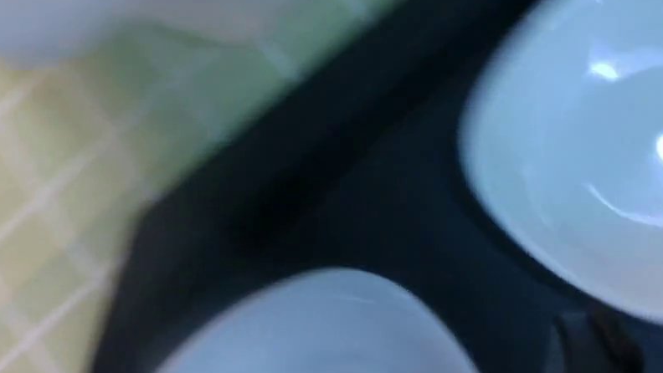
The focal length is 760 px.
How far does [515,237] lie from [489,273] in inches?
0.74

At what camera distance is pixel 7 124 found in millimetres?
330

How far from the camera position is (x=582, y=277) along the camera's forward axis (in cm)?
25.3

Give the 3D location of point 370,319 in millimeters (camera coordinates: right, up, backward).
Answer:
(14, -49, -276)

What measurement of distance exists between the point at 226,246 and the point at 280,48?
0.08 metres

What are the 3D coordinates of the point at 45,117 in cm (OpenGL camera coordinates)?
(-11.9, 2.9, -32.5)

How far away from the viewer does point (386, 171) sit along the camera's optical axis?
283 millimetres

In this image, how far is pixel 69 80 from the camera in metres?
0.32

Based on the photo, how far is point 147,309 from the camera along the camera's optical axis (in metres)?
0.29

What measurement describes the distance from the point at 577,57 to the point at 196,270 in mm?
159

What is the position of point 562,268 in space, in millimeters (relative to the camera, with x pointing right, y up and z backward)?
(78, -28, -254)

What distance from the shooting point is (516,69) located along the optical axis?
266 millimetres

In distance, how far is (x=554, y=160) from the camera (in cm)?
26.5

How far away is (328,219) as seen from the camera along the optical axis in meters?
0.29

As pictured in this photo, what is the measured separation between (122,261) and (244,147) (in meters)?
0.07

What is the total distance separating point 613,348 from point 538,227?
0.16 m

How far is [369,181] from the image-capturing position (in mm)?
284

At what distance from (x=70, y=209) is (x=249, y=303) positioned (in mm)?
88
